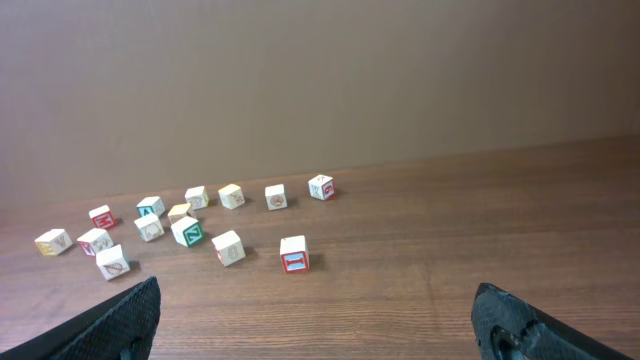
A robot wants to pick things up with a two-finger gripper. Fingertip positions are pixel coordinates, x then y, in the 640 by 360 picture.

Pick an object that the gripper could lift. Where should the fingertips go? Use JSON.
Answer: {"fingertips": [[94, 277], [138, 259]]}

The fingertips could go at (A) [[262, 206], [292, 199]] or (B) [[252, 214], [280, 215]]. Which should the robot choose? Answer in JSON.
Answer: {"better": "A", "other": "misses"}

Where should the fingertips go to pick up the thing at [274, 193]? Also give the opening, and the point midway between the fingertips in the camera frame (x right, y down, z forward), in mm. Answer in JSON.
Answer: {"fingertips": [[265, 201], [291, 203]], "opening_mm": 50, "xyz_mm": [-64, 38, 533]}

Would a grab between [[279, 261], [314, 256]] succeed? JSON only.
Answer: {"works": true}

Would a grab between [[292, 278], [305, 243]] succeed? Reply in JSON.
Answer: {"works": true}

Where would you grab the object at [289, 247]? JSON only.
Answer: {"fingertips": [[276, 263], [318, 256]]}

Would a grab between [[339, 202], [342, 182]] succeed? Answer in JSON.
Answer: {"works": false, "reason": "slips"}

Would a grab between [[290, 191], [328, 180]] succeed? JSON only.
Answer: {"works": false, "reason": "misses"}

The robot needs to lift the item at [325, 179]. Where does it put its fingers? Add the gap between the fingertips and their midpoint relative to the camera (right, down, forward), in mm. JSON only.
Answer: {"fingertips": [[302, 199], [342, 187]], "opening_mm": 70, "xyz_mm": [10, 24, 536]}

